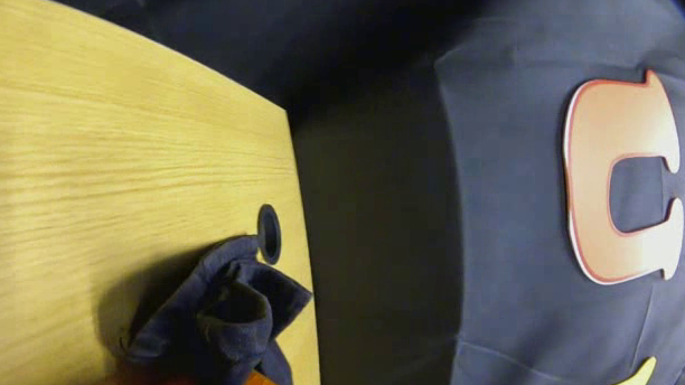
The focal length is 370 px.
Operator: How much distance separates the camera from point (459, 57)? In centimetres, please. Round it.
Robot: Approximately 35 cm.
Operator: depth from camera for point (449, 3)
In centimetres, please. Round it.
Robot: Approximately 34 cm.
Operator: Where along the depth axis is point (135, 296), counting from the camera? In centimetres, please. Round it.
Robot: Approximately 13 cm.
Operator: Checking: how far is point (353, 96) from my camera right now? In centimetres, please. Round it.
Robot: Approximately 39 cm.
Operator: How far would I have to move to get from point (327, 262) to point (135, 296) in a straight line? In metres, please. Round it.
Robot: Approximately 0.28 m.
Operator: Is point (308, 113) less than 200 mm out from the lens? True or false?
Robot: False.
